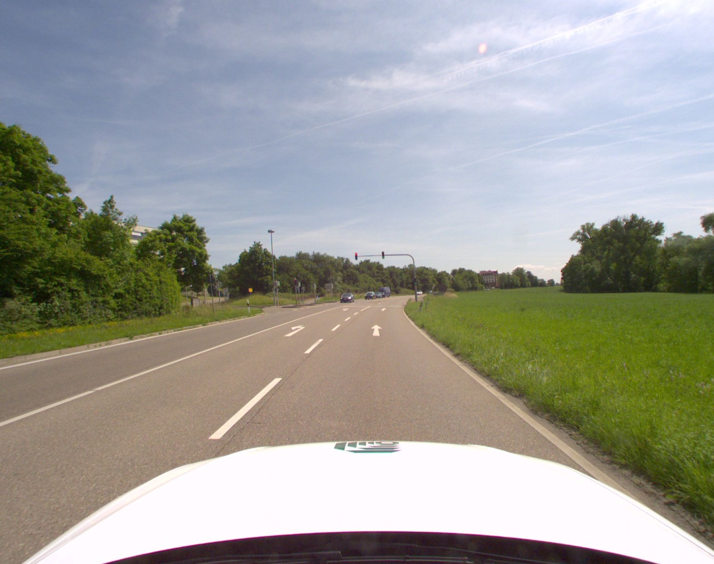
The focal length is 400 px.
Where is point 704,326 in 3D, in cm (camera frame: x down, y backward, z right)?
(123, -1081, 960)

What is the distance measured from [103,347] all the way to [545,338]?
1352 centimetres

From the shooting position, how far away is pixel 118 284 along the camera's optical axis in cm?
2618

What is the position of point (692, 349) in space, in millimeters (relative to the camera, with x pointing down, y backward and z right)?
(1388, -8115, 6973)

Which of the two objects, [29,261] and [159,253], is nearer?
[29,261]

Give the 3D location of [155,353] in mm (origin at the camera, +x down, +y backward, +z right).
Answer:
(1924, -10785, -5478)

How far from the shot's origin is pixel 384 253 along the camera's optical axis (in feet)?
160

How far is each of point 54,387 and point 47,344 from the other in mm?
6591

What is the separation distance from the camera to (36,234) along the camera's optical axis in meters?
20.1

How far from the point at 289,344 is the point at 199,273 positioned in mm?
30173

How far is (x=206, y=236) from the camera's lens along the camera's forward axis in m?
40.3

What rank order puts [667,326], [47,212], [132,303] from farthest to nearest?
[132,303]
[47,212]
[667,326]

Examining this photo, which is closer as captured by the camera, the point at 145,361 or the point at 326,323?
the point at 145,361

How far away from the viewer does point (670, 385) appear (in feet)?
17.4

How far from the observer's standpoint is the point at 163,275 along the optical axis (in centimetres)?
3075

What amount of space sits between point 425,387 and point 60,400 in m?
5.57

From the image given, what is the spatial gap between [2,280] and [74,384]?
1526 cm

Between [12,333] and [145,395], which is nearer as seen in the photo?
[145,395]

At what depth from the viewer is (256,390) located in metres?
6.41

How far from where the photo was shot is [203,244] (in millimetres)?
40706

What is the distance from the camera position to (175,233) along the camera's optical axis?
37033 millimetres

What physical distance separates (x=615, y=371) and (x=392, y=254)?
1680 inches

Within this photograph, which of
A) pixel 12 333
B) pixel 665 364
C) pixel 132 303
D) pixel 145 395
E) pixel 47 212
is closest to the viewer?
pixel 145 395
